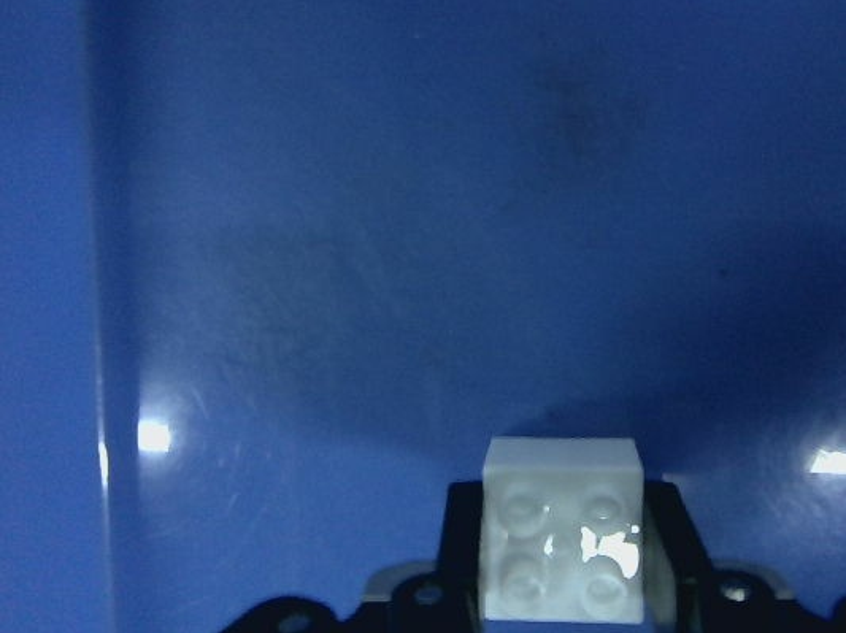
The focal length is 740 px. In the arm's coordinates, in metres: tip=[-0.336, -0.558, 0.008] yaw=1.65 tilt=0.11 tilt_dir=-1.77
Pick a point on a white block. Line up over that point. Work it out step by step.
White block: at (565, 524)
Where the gripper would land: (569, 520)
Gap right in the image ≈ -0.001 m
Gap up in the image ≈ 0.006 m
Image right, in the arm's axes = (cos(yaw), sin(yaw)) = (cos(1.65), sin(1.65)) = (-0.079, 0.997)
Image up, in the arm's axes = (-sin(yaw), cos(yaw)) = (-0.997, -0.079)
Move = gap right · image right + gap up · image up = -0.001 · (-0.079, 0.997) + 0.006 · (-0.997, -0.079) = (-0.006, -0.001) m
Goal = tip + move = (-0.336, -0.558) + (-0.006, -0.001) = (-0.342, -0.559) m
Length of the move = √((-0.006)² + (-0.001)²) = 0.006 m
Lined up already (within 0.02 m)? 0.006 < 0.02, so yes
